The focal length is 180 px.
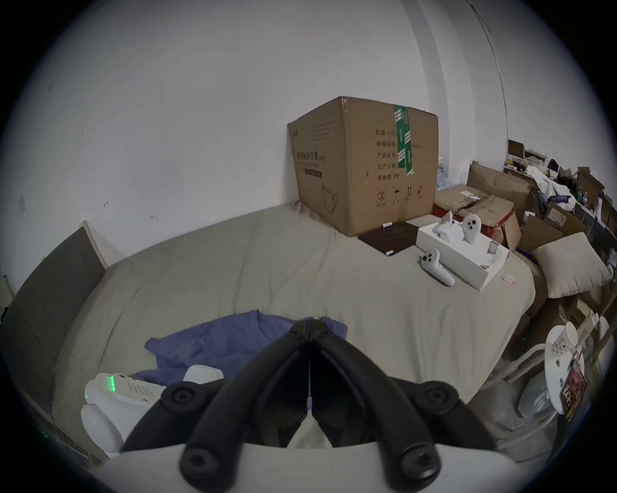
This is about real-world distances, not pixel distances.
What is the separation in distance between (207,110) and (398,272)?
1.168m

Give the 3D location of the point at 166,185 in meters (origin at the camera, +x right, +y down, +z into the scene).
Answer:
(-0.813, -0.349, 0.801)

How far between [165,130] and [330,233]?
41.22 inches

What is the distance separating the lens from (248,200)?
1.045 metres

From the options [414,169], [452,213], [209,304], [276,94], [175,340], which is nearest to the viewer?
[175,340]

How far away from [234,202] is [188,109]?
2.076ft

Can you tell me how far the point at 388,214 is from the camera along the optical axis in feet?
2.248

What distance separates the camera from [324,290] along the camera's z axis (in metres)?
0.446

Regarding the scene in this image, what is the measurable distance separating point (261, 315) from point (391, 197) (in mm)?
612

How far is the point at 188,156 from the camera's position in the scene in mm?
789

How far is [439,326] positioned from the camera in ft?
0.970

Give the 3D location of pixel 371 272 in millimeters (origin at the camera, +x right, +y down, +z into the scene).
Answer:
(176, 70, 483)

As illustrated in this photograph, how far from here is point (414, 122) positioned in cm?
53.0

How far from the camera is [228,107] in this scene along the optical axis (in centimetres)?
74.7

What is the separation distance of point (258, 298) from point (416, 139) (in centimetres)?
80.4

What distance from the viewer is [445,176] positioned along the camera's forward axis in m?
1.345

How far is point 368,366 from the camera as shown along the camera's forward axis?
61 mm

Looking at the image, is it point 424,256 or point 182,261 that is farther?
point 182,261

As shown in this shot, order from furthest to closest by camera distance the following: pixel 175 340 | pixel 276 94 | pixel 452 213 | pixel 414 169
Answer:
pixel 276 94
pixel 452 213
pixel 414 169
pixel 175 340

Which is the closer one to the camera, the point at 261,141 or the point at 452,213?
the point at 452,213

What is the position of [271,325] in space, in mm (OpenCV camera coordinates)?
(-81, 171, 368)

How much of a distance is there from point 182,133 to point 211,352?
1.053 meters
